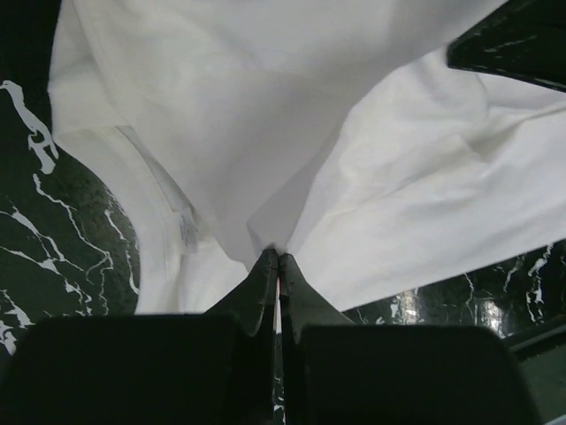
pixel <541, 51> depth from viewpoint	15.7 cm
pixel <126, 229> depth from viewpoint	22.7 cm
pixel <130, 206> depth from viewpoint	22.1 cm
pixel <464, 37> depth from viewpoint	17.5 cm
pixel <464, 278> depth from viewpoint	31.9 cm
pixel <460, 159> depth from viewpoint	26.4 cm
